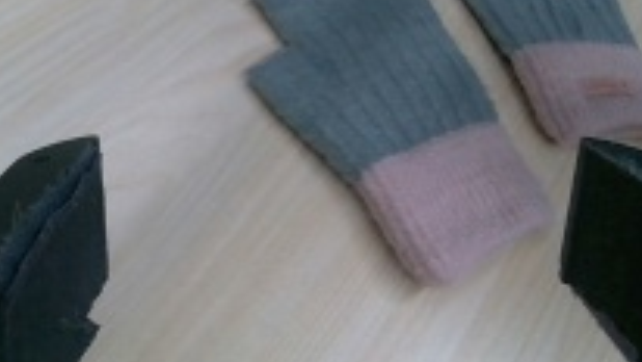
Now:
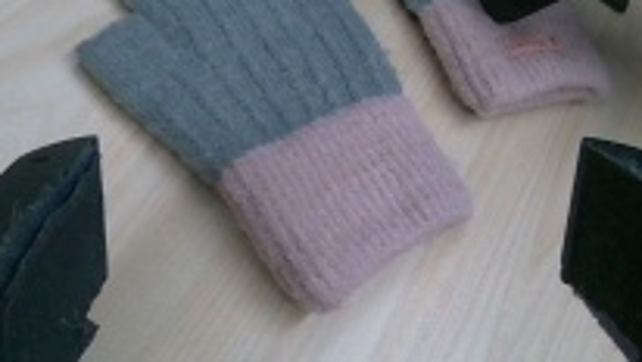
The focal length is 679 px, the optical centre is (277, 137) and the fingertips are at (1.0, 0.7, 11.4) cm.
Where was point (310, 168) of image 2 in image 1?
[428, 176]
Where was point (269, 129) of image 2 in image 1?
[397, 143]
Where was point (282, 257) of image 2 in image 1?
[408, 242]
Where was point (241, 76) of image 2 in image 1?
[374, 100]
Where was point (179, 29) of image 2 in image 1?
[325, 60]
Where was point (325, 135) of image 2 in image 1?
[439, 151]
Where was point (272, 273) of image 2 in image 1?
[398, 254]
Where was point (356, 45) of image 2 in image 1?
[462, 80]
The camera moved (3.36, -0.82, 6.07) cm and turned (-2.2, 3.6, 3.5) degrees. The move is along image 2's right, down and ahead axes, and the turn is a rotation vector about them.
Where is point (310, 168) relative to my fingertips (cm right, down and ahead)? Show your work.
Same point in image 1: (428, 176)
Lens distortion: small
Without the rotation = (428, 176) rotated by (2.2, -3.6, -3.5) degrees = (385, 142)
Shift in x = 385 - 310 = 75 px
Pixels from centre = 385 - 277 = 108 px
Depth = (focal length * move right - pixels from centre * move ahead) / shift = (679 * 3.36 - 108 * 6.07) / 75 = (2281.44 - 655.56) / 75 = 1625.88 / 75 = 21.7 cm
Right of the camera = (x - centre x) * depth / focal length = (310 - 277) * 21.7 / 679 = 1.1 cm
Down from the camera = (y - centre y) * depth / focal length = (168 - 137) * 21.7 / 679 = 1.0 cm
From the fingertips = (right, down, depth) - fingertips = (1.1, 1.0, 21.7) - (1.0, 0.7, 11.4) = (0.1, 0.3, 10.3) cm
Between the fingers? no
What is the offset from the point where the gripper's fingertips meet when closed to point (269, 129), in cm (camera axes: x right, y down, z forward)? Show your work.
Same point in image 1: (397, 143)
Lens distortion: small
Without the rotation = (397, 143) rotated by (2.2, -3.6, -3.5) degrees = (353, 111)
Shift in x = 353 - 269 = 84 px
Pixels from centre = 353 - 277 = 76 px
Depth = (focal length * move right - pixels from centre * move ahead) / shift = (679 * 3.36 - 76 * 6.07) / 84 = (2281.44 - 461.32) / 84 = 1820.12 / 84 = 21.7 cm
Right of the camera = (x - centre x) * depth / focal length = (269 - 277) * 21.7 / 679 = -0.3 cm
Down from the camera = (y - centre y) * depth / focal length = (129 - 137) * 21.7 / 679 = -0.3 cm
From the fingertips = (right, down, depth) - fingertips = (-0.3, -0.3, 21.7) - (1.0, 0.7, 11.4) = (-1.3, -1.0, 10.3) cm
Between the fingers? no
